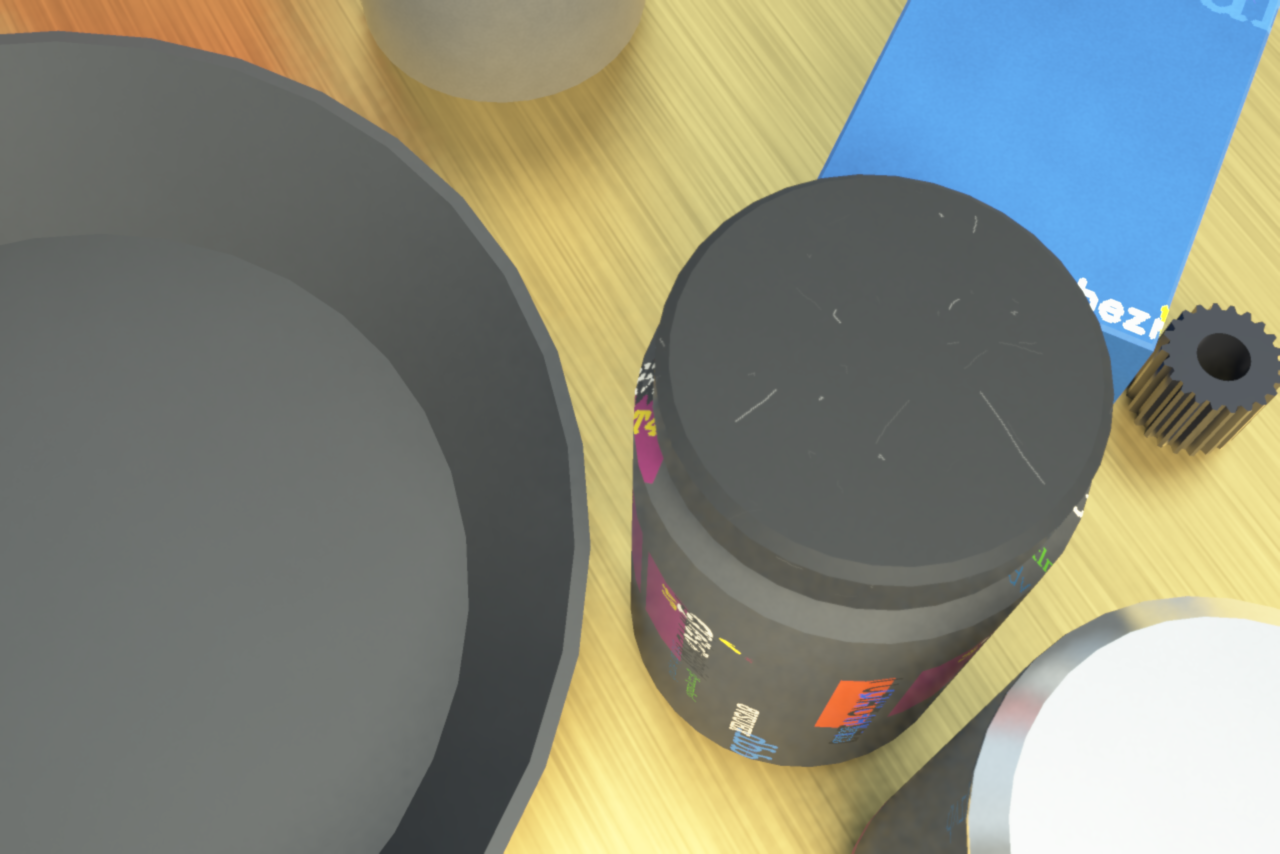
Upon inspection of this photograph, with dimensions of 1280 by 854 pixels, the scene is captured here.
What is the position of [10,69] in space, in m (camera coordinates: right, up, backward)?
(-0.140, 0.080, -0.313)

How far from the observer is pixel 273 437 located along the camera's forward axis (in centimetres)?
31.6

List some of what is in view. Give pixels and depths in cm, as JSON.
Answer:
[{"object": "jar", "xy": [854, 459], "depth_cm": 19.0}]

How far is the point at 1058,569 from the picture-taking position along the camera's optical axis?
12.19 inches

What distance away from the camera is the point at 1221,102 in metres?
0.27

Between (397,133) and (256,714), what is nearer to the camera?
(256,714)

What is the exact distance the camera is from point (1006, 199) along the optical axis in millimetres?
264

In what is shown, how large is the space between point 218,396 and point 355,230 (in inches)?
1.95

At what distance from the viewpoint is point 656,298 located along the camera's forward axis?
336mm

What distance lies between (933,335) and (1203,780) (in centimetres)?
6.8

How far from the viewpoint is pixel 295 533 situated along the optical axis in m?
0.31

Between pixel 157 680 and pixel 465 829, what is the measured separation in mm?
83

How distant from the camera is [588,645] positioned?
30.1 cm

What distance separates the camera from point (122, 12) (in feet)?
1.21

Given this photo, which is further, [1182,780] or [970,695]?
[970,695]

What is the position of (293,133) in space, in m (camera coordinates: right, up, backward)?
(-0.077, 0.065, -0.310)

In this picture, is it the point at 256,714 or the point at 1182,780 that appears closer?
the point at 1182,780

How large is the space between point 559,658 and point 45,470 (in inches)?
5.31
